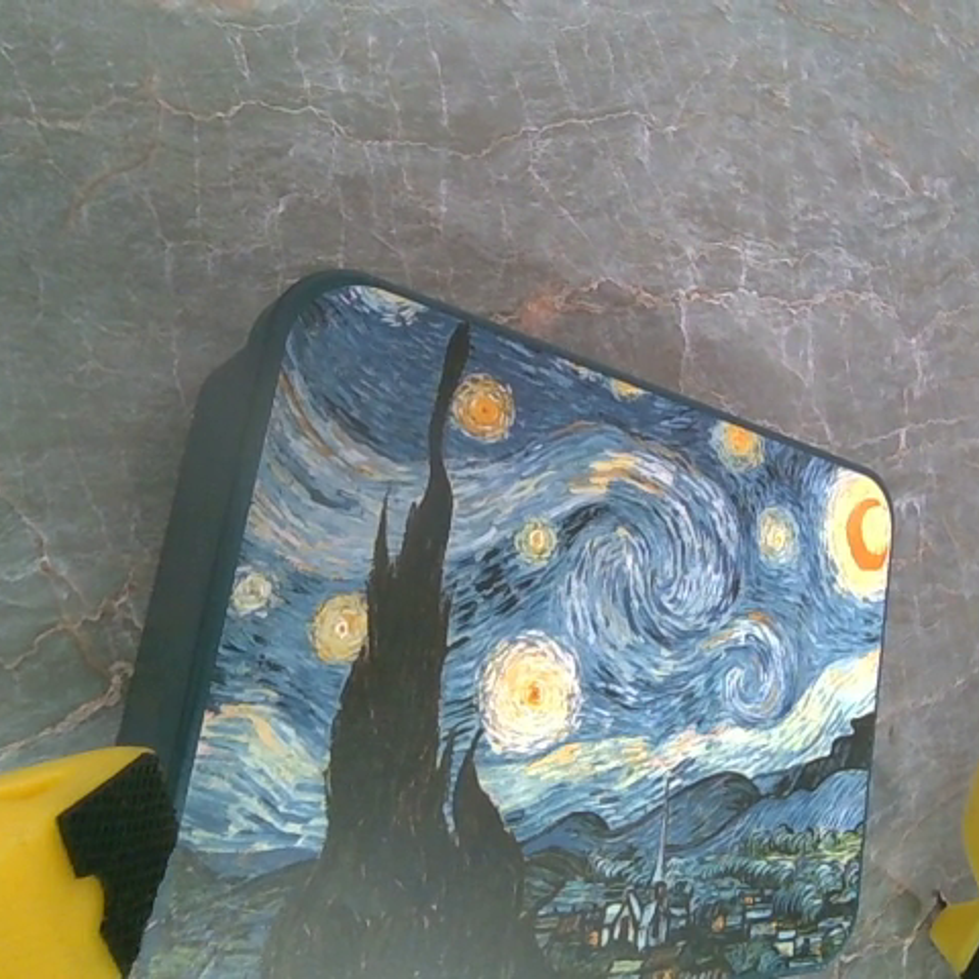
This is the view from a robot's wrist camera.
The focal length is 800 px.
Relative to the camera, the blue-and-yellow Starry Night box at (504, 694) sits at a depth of 0.150 metres.
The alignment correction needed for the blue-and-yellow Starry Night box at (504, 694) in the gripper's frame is 0.011 metres to the left and 0.027 metres down.
